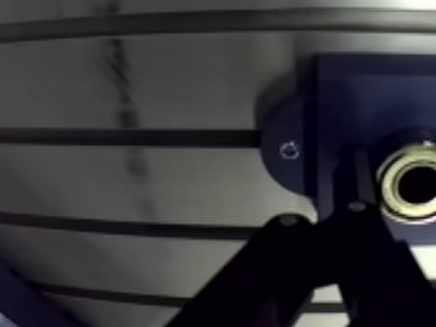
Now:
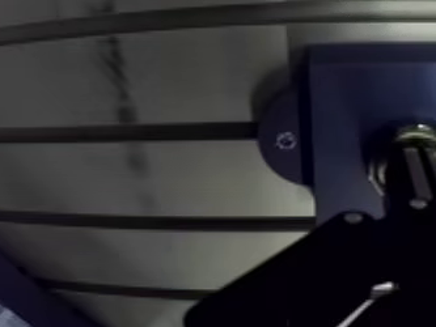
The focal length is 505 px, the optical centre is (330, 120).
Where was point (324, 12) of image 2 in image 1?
[334, 20]
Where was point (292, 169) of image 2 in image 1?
[294, 179]
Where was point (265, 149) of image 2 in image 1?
[267, 158]
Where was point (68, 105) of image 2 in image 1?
[67, 107]
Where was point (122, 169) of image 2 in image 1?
[120, 174]
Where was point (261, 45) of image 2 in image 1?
[267, 52]
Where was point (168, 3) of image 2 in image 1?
[173, 6]
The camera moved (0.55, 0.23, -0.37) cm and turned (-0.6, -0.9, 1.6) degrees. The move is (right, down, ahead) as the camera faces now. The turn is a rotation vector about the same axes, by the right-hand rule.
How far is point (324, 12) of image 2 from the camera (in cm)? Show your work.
Same point in image 1: (334, 20)
Lens distortion: small
Without the rotation = (334, 20) rotated by (0.6, 0.9, -1.6) degrees = (339, 14)
Disparity in x = 339 − 324 = 15 px
Pixels from centre = 339 − 330 = 9 px
Depth = (focal length × move right − pixels from centre × move ahead) ÷ disparity = (505 × 0.55 − 9 × (-0.37)) ÷ 15 = (277.75 − (-3.33)) ÷ 15 = 281.08 ÷ 15 = 18.7 cm
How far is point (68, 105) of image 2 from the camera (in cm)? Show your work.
Same point in image 1: (67, 107)
Lens distortion: too large to triangulate
Depth ≈ 20.3 cm
